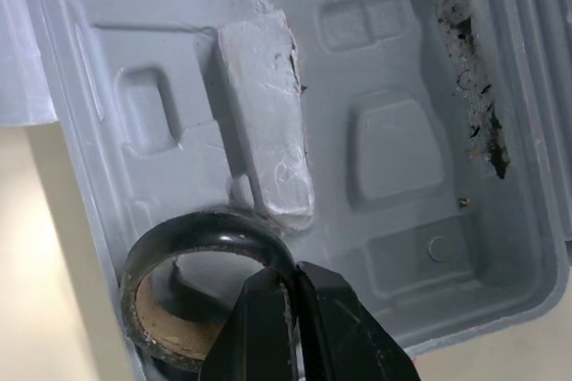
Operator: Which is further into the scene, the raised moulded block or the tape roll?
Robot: raised moulded block
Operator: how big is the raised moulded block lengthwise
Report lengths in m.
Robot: 0.058
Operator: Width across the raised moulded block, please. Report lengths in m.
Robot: 0.016
